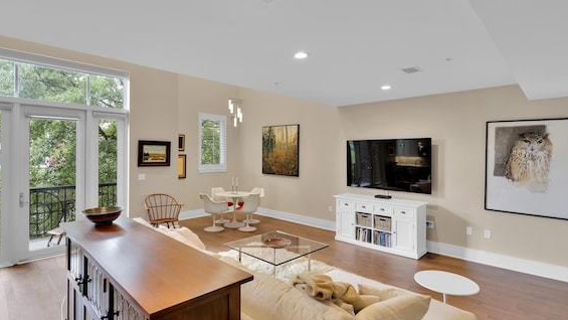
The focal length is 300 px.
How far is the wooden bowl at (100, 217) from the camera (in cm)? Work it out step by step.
Endpoints: (83, 213), (122, 209)
Actual size ≈ 30.0 cm
Apparent size = √((122 - 83)² + (213 - 209)²) = 39 px
Depth = focal length × actual size / apparent size = 300 × 30.0 / 39 = 230.8 cm
